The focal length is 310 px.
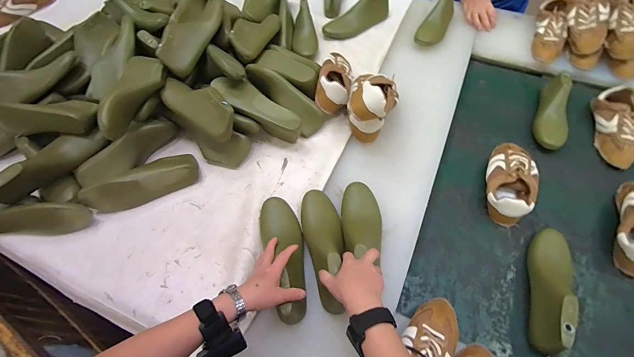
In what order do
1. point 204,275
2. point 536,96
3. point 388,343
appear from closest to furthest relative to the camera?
point 388,343
point 204,275
point 536,96

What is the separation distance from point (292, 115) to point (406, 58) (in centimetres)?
45.0

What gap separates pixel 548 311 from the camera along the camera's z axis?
0.57m

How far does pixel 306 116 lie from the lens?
0.80 m

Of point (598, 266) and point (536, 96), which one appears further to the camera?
point (536, 96)

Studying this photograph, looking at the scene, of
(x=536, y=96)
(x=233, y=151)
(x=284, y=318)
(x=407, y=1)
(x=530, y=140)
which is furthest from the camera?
(x=407, y=1)

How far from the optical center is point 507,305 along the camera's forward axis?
2.036 feet

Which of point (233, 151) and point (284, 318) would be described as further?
point (233, 151)

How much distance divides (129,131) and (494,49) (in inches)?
42.71

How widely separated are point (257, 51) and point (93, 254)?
633 mm

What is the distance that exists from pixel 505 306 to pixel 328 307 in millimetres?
363

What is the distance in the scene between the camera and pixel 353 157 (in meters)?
0.76

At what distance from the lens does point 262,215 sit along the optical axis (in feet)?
2.12

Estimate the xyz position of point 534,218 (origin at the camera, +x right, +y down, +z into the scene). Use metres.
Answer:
(0.510, 0.095, 0.721)

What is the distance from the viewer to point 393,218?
0.67 metres

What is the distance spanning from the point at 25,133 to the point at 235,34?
55.1cm

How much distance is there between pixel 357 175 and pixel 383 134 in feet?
0.46

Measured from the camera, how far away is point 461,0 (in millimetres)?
1084

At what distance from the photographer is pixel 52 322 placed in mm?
745

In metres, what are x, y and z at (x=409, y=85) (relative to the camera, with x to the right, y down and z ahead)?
(0.262, -0.263, 0.876)

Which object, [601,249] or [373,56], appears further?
[373,56]

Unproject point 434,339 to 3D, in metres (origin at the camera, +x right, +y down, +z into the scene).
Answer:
(0.197, 0.268, 0.515)

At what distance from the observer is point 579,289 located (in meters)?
0.63
